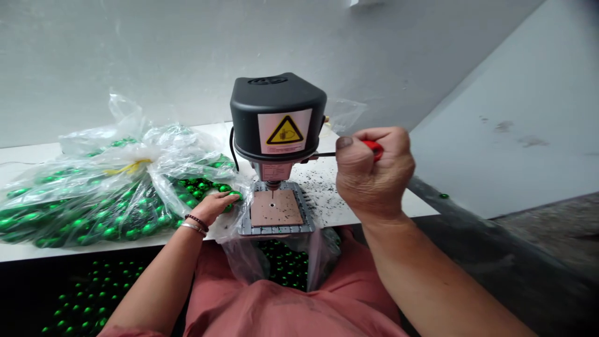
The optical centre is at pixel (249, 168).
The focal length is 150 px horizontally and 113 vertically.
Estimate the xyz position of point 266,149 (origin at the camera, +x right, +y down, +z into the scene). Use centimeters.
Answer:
(1.5, -2.2, 12.9)

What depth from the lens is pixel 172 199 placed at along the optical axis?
33.5 cm

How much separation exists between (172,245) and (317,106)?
317 millimetres

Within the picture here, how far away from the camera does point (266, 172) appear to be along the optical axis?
19.8 cm

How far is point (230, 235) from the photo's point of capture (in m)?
0.310

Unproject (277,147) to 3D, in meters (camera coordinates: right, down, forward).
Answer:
(0.024, -0.024, 0.126)

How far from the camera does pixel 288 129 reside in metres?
0.112

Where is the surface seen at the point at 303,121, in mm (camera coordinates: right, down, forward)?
(41, -47, 110)

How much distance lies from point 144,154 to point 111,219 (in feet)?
0.669

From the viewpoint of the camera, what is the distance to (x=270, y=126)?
0.112 m

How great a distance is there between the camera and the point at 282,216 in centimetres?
32.7

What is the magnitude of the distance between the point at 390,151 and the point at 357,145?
28 mm

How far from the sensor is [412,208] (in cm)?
34.6

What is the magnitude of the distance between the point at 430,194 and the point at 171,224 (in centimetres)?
172.4

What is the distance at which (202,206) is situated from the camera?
0.975ft

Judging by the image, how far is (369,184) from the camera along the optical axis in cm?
12.6
